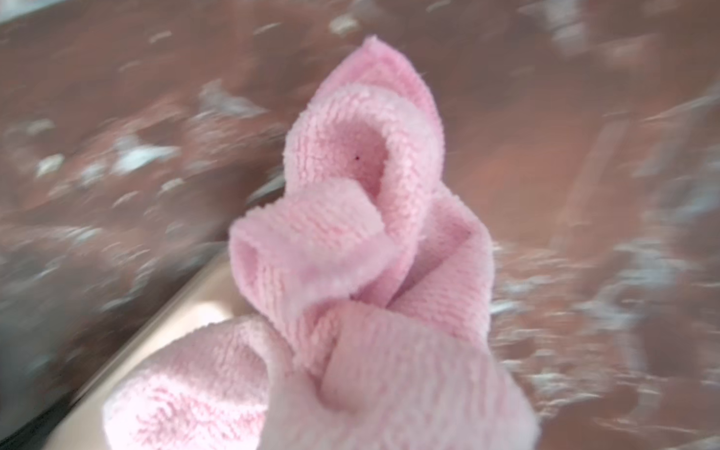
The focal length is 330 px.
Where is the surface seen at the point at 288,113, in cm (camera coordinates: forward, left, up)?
(13.2, 3.0, 4.3)

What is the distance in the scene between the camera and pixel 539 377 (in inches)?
7.89

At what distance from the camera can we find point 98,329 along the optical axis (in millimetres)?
157

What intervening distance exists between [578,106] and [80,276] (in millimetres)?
236

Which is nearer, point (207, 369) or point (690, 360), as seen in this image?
point (207, 369)

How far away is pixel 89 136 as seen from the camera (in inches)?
4.90

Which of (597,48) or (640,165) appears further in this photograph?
(640,165)

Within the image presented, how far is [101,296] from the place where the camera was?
15.1 cm

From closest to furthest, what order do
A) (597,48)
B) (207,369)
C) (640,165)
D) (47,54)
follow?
1. (207,369)
2. (47,54)
3. (597,48)
4. (640,165)

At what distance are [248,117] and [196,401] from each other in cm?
9.6

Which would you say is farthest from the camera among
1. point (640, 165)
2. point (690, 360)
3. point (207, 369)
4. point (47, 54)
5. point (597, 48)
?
point (690, 360)

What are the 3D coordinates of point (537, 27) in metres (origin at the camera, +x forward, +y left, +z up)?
(0.133, -0.069, 0.073)

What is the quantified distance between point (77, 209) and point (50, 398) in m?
0.108

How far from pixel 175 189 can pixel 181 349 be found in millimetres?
73

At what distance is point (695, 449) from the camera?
23.5cm

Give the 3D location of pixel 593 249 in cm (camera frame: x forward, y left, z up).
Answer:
(17.4, -11.1, -1.0)

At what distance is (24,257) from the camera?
139mm

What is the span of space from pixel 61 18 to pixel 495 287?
0.217 metres

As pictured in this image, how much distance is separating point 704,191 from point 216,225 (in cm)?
22.5

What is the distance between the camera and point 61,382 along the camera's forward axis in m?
0.165

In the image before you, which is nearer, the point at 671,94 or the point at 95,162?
the point at 95,162

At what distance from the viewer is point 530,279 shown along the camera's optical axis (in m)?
0.176

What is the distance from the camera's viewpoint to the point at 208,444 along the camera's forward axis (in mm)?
95
